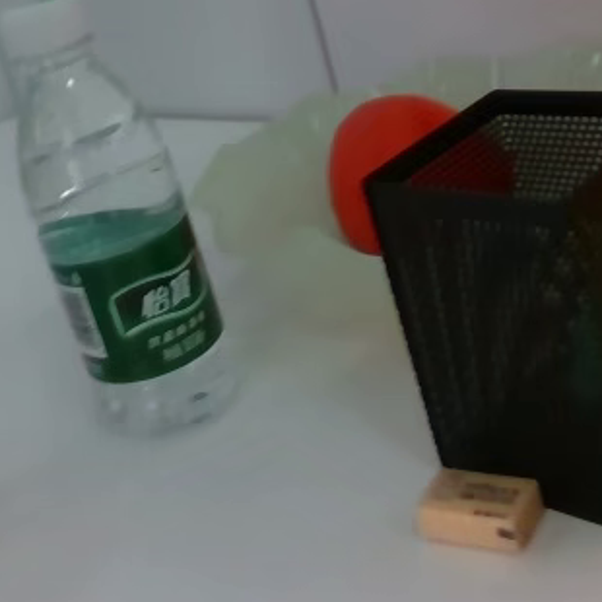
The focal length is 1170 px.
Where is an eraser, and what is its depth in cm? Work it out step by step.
Pixel: (480, 509)
Opposite edges: (419, 504), (541, 519)
Size in pixels = sqrt((541 - 419)**2 + (519 - 504)**2) = 123 px
Real size ~ 3.6 cm
Distance from the camera = focal length * real size / size in pixels = 1170 * 3.6 / 123 = 34.2 cm
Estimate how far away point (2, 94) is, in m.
1.060
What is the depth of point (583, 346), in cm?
32.6
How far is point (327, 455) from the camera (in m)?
0.426
